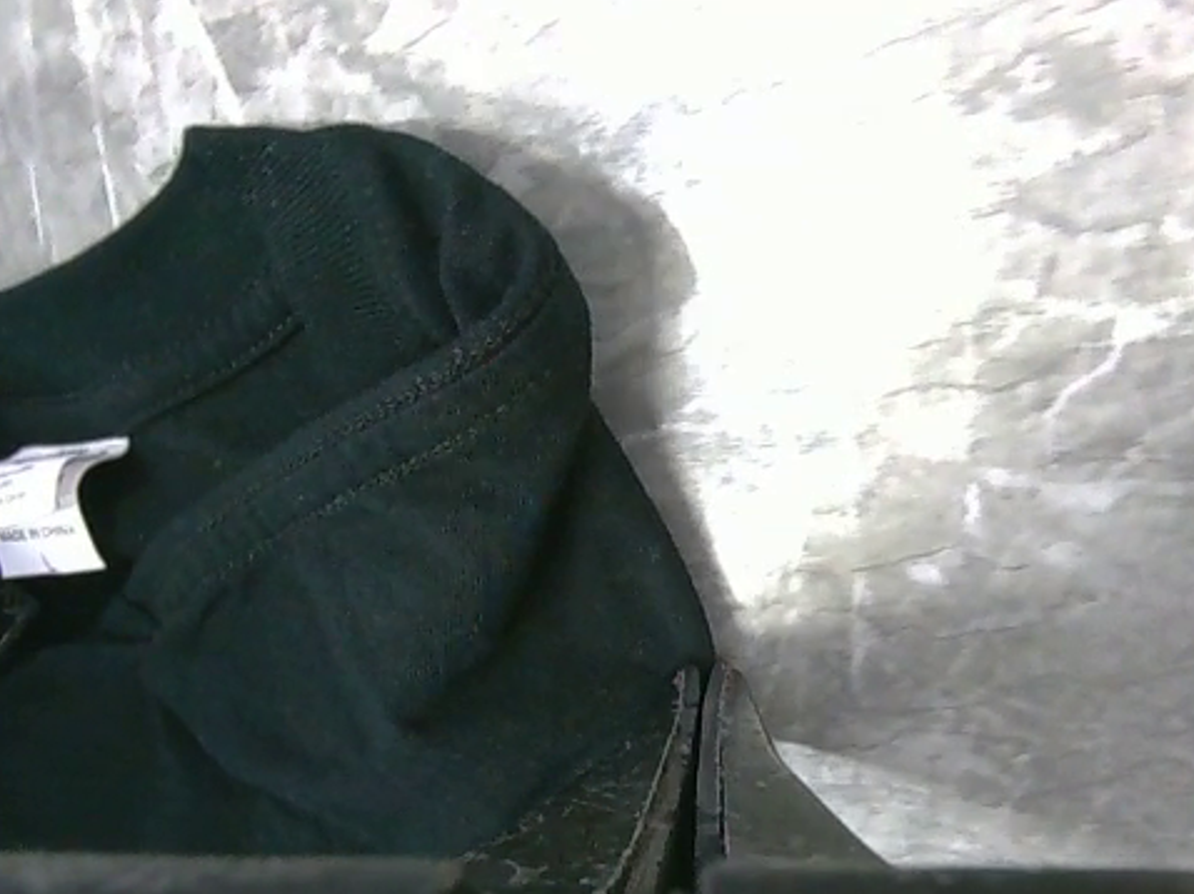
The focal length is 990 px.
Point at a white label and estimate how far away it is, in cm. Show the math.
Location: (18, 500)
Opposite edges: (37, 448), (48, 572)
Span in pixels = sqrt((48 - 37)^2 + (572 - 448)^2) = 124 px
Actual span: about 2.3 cm
Depth = focal length * actual span / span in pixels = 990 * 2.3 / 124 = 18.4 cm
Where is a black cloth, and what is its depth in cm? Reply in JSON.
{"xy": [390, 605], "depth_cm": 14.7}
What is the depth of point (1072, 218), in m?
0.110
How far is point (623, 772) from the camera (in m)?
0.101
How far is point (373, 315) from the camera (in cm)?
14.1
